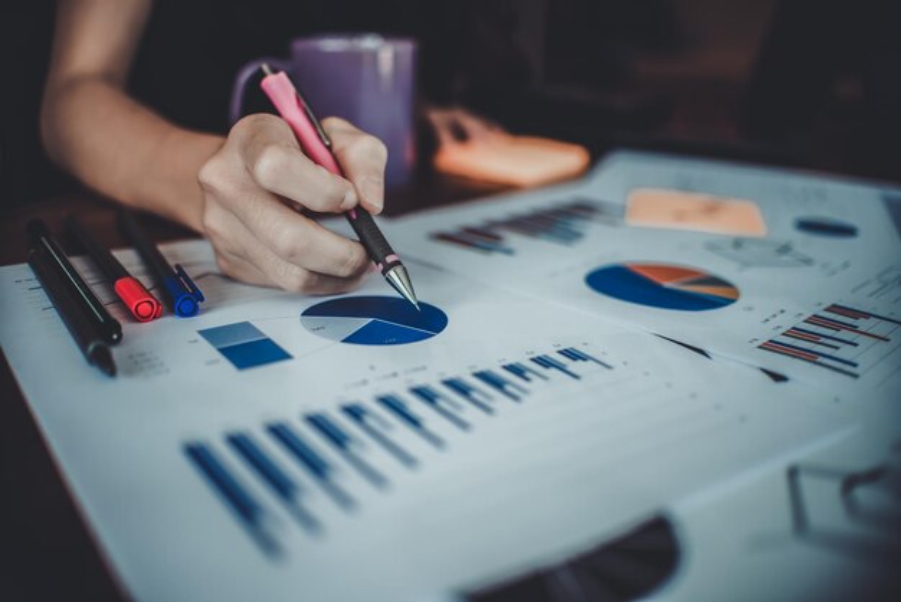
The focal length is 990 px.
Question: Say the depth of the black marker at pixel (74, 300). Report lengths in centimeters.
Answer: The depth is 42.5 centimeters.

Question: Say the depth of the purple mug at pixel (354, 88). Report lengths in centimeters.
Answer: The depth is 65.0 centimeters.

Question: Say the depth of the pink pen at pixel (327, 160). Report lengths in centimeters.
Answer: The depth is 46.7 centimeters.

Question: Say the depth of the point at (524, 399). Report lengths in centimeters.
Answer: The depth is 38.6 centimeters.

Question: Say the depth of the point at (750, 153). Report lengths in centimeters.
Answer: The depth is 80.2 centimeters.

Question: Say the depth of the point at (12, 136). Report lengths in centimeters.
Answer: The depth is 74.3 centimeters.

